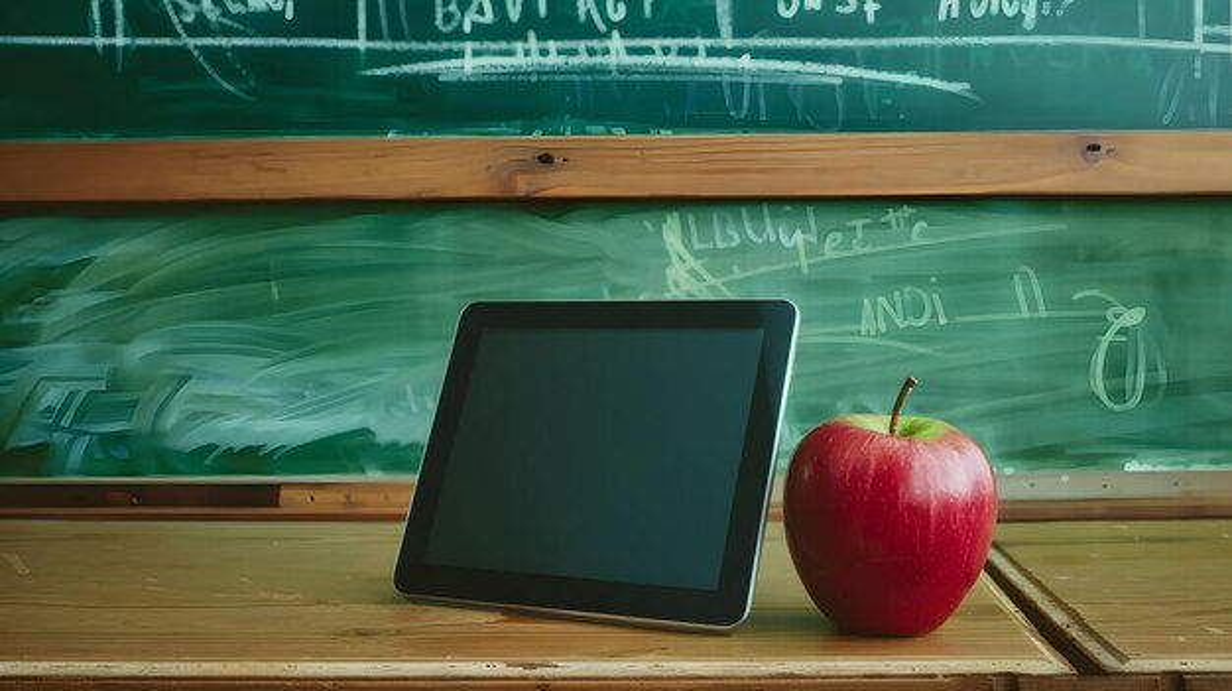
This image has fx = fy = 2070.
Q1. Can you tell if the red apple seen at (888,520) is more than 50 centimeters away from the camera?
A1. Yes

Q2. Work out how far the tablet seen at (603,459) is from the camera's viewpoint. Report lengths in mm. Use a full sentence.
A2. In camera coordinates, the tablet seen at (603,459) has a depth of 972 millimeters.

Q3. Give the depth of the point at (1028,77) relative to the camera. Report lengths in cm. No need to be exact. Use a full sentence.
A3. Along the camera's viewing axis, the point at (1028,77) is 120 centimeters out.

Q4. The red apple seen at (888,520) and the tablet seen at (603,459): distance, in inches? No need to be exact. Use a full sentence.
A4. In the real scene, the red apple seen at (888,520) and the tablet seen at (603,459) are separated by 6 inches, point to point.

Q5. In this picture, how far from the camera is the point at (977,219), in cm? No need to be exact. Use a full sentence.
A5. The estimated depth of the point at (977,219) from the camera is 120 centimeters.

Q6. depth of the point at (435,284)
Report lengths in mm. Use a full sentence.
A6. Along the camera's viewing axis, the point at (435,284) is 1220 millimeters out.

